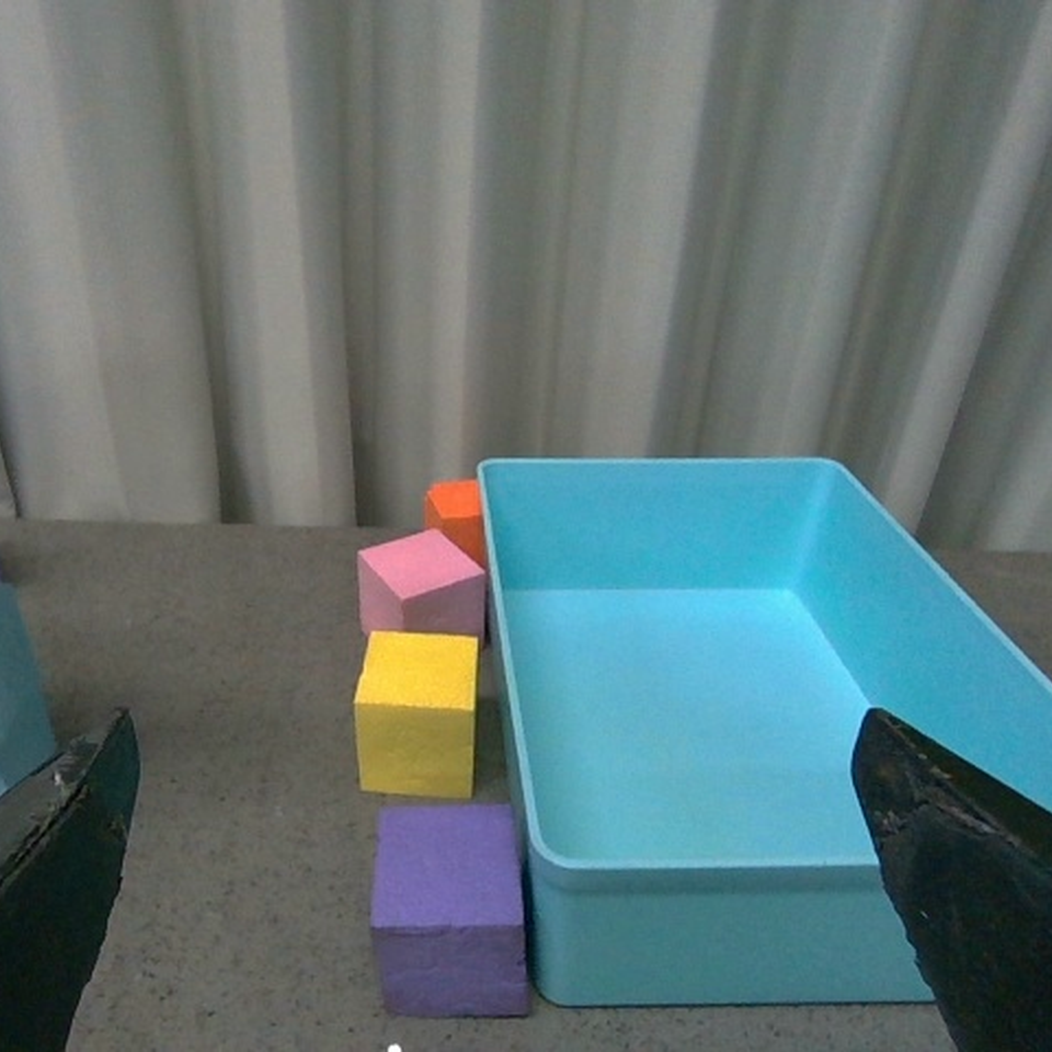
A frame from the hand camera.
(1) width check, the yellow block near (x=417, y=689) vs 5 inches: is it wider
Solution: no
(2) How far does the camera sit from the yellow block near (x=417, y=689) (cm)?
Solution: Looks like 43.5 centimetres.
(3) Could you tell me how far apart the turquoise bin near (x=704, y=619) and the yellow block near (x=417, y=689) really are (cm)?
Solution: My estimate is 25.5 centimetres.
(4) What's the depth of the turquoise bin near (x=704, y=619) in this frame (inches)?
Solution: 23.4 inches or so.
